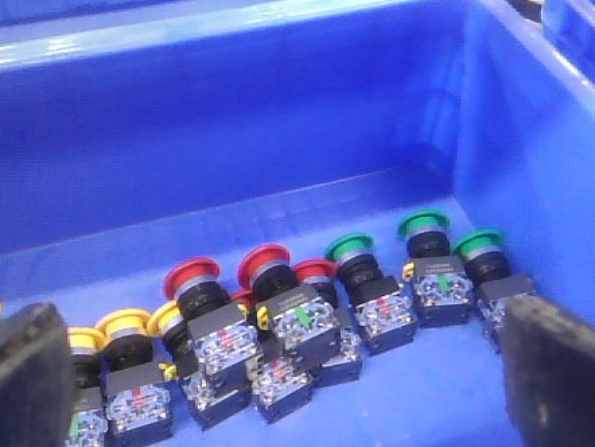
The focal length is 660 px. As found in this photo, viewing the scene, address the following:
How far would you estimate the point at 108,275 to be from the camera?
1.538ft

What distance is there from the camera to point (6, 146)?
0.41 meters

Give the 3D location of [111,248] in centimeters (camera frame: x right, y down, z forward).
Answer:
(-13.7, 1.8, 48.3)

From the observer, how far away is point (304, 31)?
417mm

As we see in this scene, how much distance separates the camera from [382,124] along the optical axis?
50.3cm

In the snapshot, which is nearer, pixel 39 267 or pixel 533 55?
pixel 533 55

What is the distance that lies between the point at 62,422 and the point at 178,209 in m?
0.41

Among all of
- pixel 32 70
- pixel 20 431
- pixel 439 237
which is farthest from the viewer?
pixel 439 237

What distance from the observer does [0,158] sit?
0.41 metres

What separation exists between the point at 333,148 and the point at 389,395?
7.42 inches

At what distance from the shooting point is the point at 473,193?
0.50 metres

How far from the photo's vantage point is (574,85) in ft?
1.21

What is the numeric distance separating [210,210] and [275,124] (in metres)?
0.09

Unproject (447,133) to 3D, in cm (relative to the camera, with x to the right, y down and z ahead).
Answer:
(11.6, -6.9, 50.9)

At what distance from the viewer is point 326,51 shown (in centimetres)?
43.5

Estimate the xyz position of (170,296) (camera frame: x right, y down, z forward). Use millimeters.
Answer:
(-80, 46, 416)

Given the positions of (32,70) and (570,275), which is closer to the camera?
(32,70)

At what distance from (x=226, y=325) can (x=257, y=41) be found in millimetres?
176

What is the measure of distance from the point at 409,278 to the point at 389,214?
0.248ft

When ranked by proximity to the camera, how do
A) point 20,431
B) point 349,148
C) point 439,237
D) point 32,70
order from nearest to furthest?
point 20,431 < point 32,70 < point 439,237 < point 349,148

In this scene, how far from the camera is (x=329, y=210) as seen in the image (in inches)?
20.27

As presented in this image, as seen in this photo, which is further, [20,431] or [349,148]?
[349,148]

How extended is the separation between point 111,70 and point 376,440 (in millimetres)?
271
